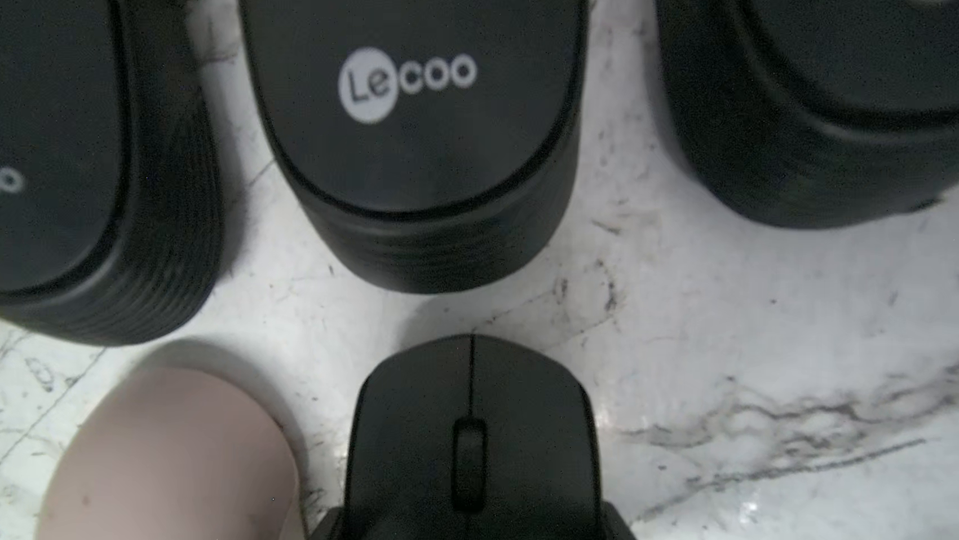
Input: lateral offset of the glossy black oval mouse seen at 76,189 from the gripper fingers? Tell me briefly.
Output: Estimate: 0.067 m to the left.
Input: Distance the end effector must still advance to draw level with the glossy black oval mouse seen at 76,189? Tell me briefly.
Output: 0.005 m along the approach axis.
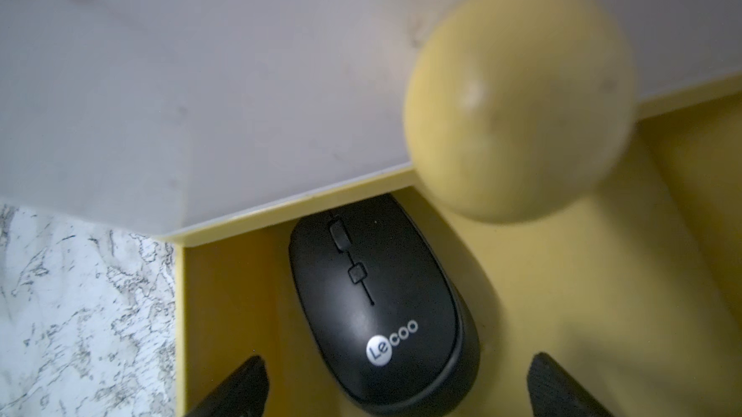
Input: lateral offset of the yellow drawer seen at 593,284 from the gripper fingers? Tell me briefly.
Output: Estimate: 0.088 m to the right.
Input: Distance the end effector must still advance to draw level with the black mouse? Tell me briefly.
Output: 0.013 m along the approach axis.
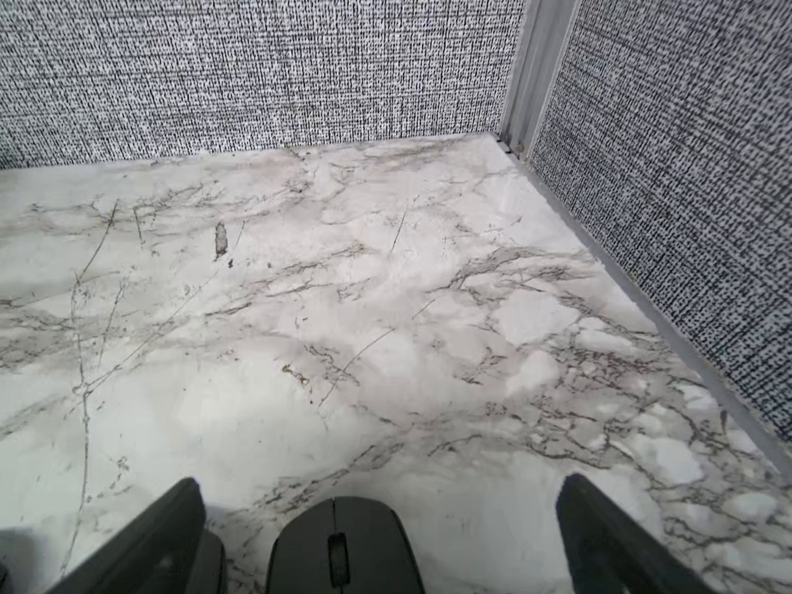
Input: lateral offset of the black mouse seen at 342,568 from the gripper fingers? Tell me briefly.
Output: Estimate: 0.012 m to the left.
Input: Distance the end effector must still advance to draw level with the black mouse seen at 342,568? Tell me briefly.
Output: 0.013 m along the approach axis.
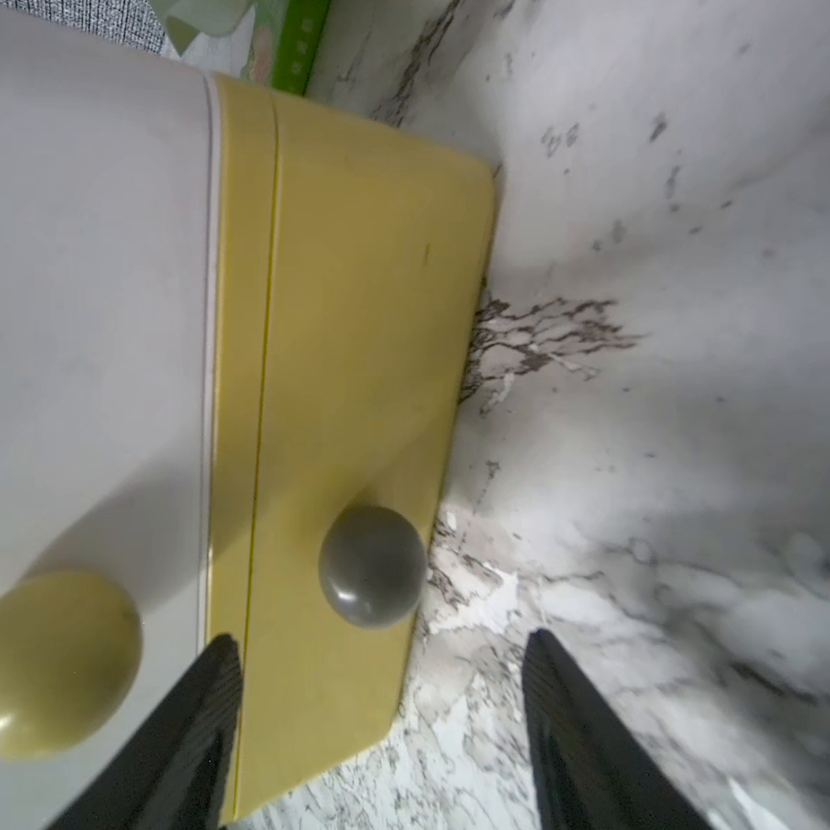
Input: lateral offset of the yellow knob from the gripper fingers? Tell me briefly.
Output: Estimate: 0.054 m to the left.
